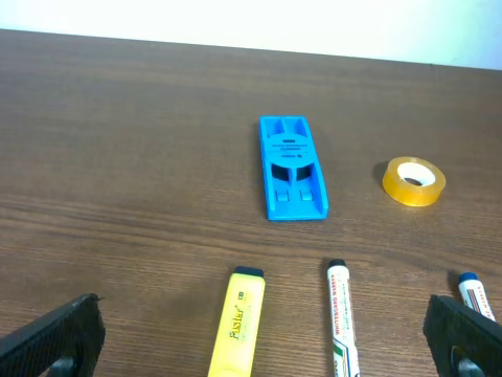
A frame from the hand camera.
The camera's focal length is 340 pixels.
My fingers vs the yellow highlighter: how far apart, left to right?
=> Left: 0.018 m.
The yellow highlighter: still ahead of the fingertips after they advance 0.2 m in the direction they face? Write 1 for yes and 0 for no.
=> 0
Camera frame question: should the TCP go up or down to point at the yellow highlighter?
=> Down.
